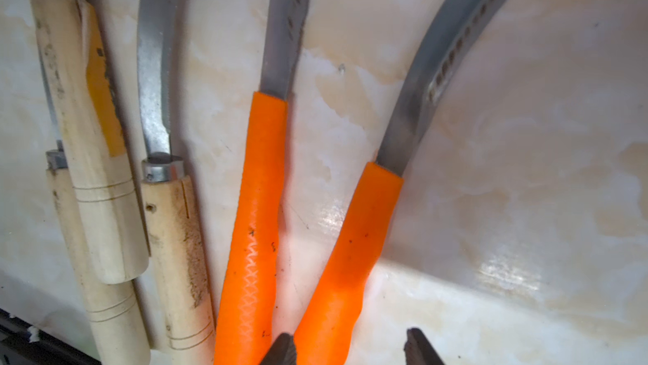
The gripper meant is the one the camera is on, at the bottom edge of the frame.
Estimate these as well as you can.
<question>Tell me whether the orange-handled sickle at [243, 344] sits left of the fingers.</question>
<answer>Yep</answer>
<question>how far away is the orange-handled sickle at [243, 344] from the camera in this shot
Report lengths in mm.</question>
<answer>137</answer>
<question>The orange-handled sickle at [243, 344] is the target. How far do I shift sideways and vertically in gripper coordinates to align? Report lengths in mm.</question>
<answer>54 to the left and 36 down</answer>
